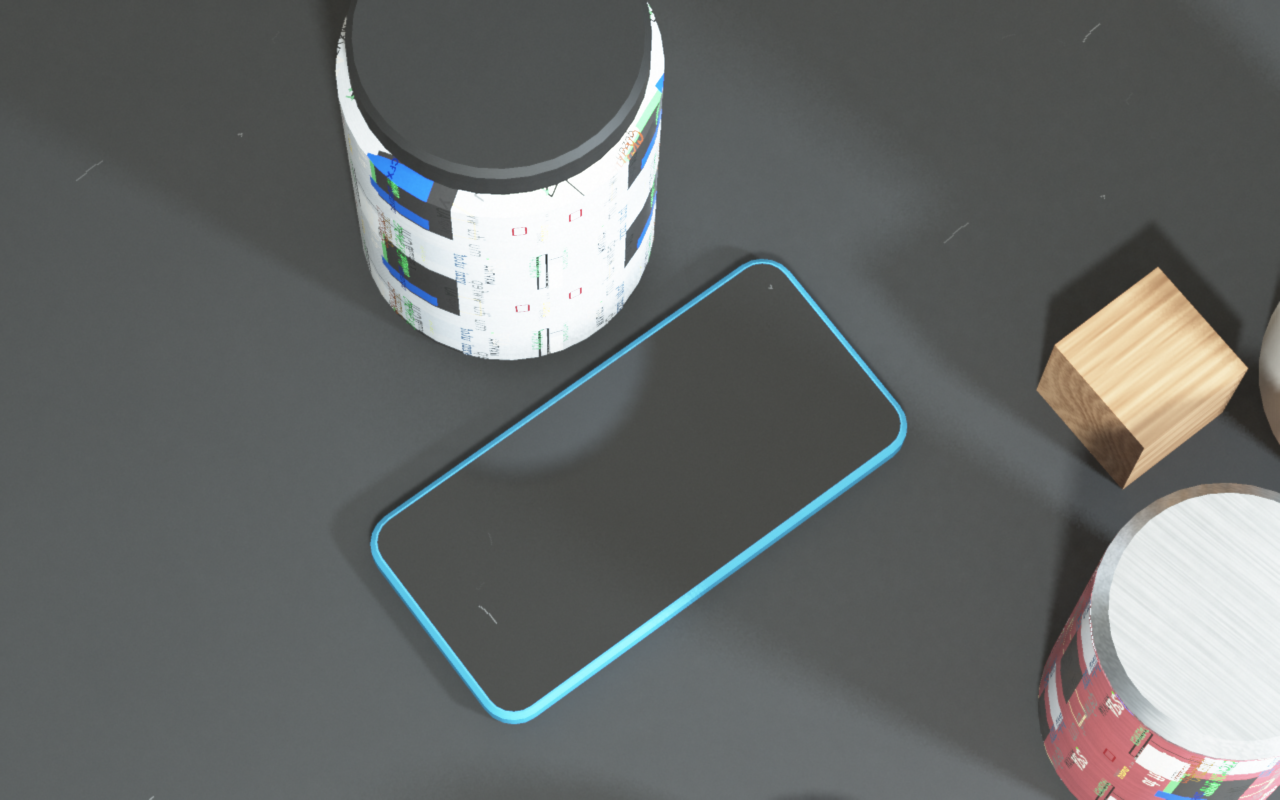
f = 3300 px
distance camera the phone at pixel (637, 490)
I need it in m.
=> 0.961
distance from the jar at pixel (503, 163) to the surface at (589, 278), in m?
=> 0.086
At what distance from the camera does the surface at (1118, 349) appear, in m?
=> 0.945
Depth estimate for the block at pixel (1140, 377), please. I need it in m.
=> 0.943
